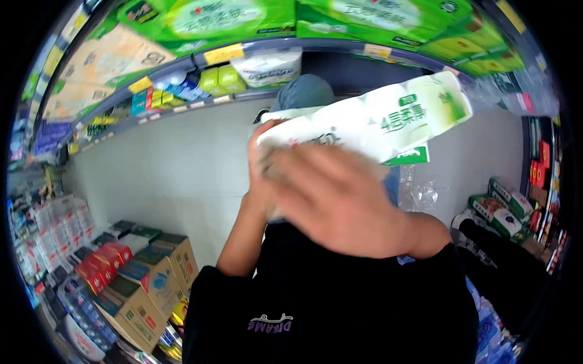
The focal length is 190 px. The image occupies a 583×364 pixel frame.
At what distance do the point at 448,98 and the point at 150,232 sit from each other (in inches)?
57.05

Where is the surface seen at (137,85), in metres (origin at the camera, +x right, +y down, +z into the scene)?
(-0.475, -0.318, 0.362)

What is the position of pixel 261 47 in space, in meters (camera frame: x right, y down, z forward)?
(-0.082, -0.393, 0.406)

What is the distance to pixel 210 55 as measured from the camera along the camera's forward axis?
0.350 metres

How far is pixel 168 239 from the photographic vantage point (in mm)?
942

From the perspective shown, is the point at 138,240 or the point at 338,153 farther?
the point at 138,240

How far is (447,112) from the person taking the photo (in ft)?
0.616

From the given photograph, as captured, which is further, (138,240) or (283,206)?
(138,240)

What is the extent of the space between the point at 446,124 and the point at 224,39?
0.467 meters

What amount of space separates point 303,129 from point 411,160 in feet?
0.892

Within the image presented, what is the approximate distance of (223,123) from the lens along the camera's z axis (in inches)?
34.14

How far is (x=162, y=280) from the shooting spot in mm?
686

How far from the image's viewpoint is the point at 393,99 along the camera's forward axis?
194 millimetres

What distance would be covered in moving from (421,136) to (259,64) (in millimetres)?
473

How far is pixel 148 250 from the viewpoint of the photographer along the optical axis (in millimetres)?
768

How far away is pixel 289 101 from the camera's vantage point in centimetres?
43.8

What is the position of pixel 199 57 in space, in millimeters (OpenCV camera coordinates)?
(-231, -331, 345)

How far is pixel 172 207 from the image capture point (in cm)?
94.6

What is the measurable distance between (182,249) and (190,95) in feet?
2.676

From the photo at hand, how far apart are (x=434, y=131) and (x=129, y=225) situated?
61.43 inches
